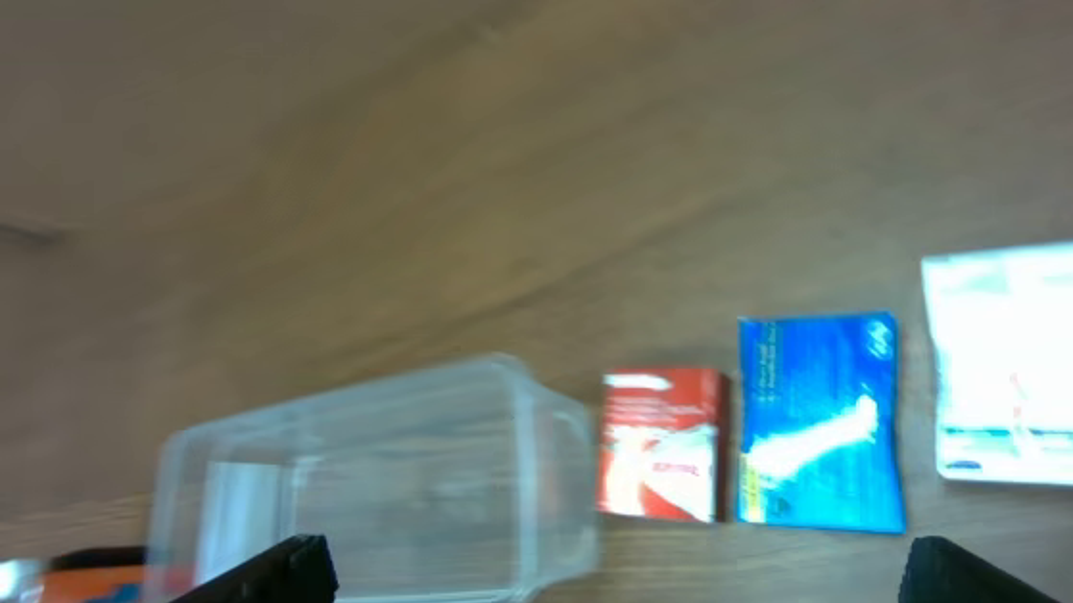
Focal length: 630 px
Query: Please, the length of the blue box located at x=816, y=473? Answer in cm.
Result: Maybe 11.0 cm.
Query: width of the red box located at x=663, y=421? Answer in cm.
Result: 7.2 cm, roughly.
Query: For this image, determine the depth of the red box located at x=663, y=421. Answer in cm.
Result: The red box located at x=663, y=421 sits about 36.6 cm away.
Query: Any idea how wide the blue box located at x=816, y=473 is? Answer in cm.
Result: Somewhere near 7.4 cm.
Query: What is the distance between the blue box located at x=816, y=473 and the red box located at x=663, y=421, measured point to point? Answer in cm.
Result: approx 9.1 cm
